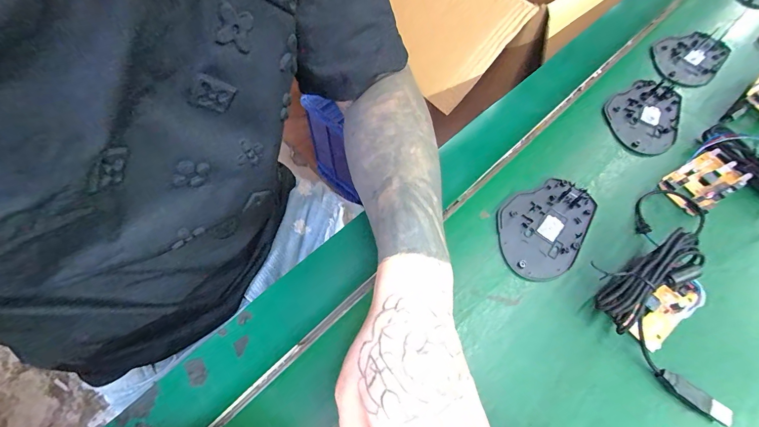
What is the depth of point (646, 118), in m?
0.364
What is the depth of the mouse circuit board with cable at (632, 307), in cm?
25.0
